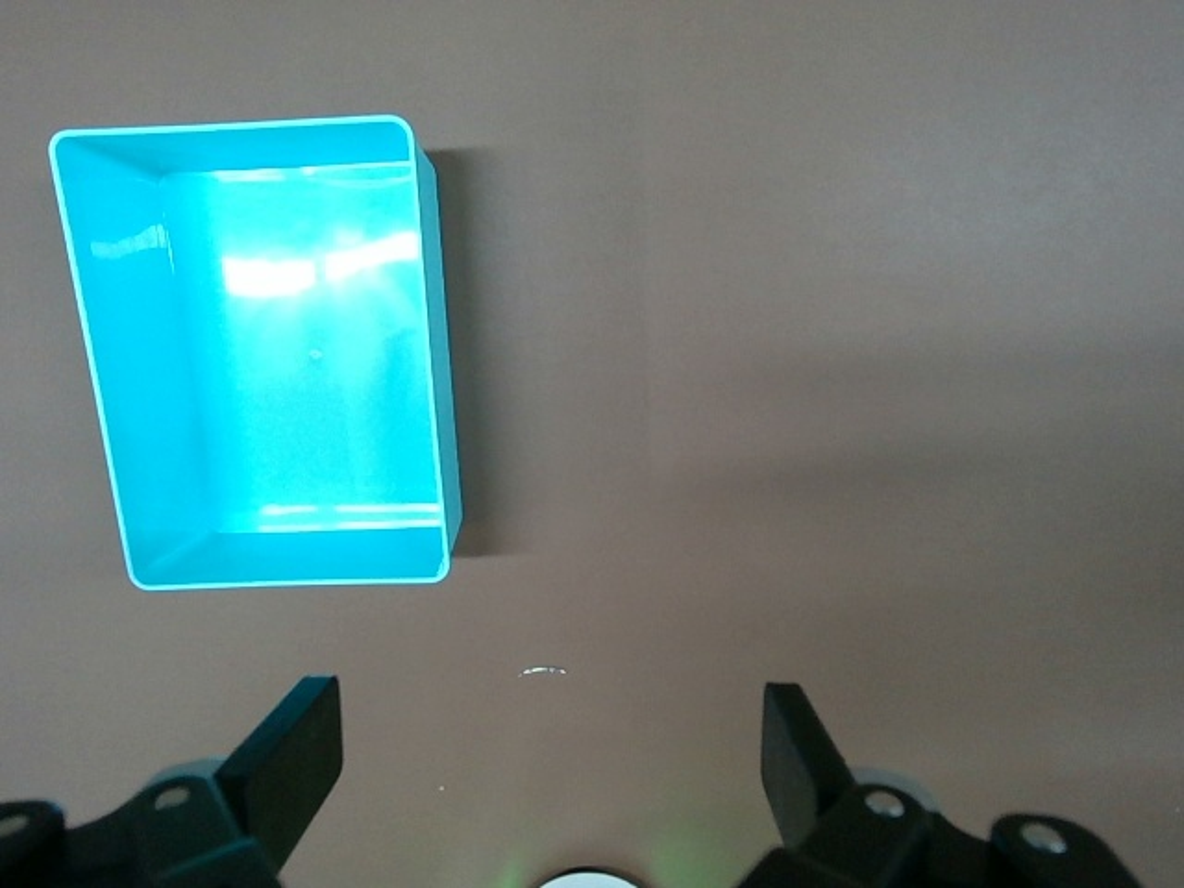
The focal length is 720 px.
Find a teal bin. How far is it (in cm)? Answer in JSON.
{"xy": [256, 269], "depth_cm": 57.6}
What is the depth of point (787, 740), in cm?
12.9
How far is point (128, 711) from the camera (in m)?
0.66
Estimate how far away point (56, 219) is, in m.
0.57
